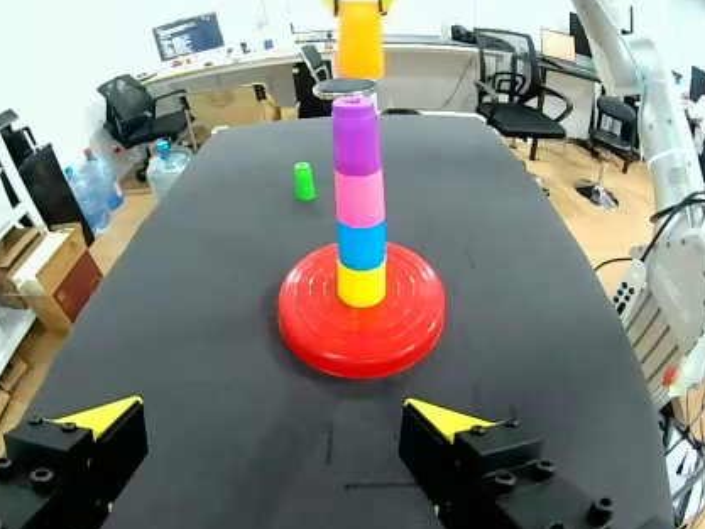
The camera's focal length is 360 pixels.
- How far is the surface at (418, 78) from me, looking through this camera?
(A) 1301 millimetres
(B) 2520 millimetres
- (B)
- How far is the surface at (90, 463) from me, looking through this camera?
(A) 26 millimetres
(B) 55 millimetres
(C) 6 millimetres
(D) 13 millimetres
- (B)
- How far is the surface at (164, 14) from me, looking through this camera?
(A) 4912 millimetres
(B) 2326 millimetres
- (B)
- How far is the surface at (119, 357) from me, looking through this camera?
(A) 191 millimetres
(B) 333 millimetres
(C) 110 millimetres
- (B)
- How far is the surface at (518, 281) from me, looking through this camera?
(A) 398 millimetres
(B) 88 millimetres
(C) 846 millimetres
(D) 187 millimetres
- (A)
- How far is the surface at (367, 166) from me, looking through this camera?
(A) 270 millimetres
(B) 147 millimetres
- (A)
